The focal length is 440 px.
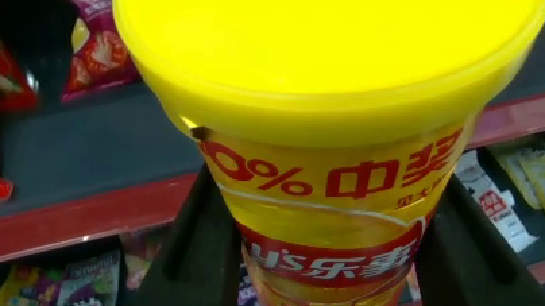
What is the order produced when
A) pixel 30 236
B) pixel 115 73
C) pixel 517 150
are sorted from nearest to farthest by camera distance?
pixel 30 236, pixel 115 73, pixel 517 150

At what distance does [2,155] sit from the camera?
443 mm

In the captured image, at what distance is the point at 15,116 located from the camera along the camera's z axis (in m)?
0.50

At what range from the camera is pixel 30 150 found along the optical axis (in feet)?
1.47

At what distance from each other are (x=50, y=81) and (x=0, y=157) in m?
0.13

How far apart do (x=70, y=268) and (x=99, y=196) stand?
0.52 metres

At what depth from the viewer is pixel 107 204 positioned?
388 millimetres

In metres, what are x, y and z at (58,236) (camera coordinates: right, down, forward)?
(-0.187, 0.074, 0.390)

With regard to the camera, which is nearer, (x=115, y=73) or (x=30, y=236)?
(x=30, y=236)

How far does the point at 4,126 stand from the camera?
1.592ft

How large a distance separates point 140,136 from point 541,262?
722 millimetres

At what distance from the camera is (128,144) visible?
1.426ft

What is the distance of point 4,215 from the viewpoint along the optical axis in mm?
383

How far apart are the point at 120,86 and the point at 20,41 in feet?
0.54

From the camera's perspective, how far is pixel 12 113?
0.50 metres

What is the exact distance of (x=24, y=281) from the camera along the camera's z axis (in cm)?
80.4

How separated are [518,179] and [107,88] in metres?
0.79

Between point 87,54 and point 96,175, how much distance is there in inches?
6.32

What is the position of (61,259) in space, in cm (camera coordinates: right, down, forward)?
(-40.0, 20.4, 84.1)

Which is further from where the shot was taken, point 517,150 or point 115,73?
point 517,150

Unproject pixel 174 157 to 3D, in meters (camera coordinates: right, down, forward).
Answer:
(-0.090, 0.004, 0.411)

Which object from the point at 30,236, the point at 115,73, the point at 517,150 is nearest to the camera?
the point at 30,236

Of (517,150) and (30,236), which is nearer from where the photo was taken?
(30,236)
